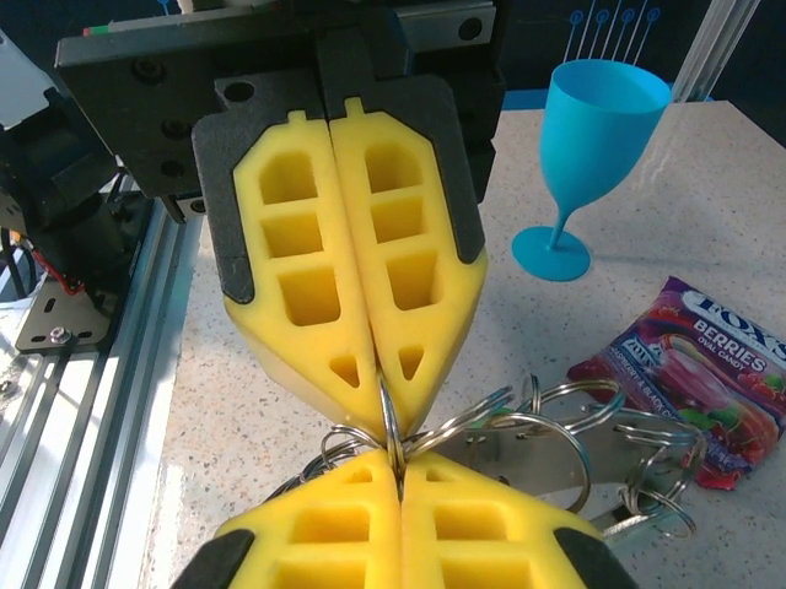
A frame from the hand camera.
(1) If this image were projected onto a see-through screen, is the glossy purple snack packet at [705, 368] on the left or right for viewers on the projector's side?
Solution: right
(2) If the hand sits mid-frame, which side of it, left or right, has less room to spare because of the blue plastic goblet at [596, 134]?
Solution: right
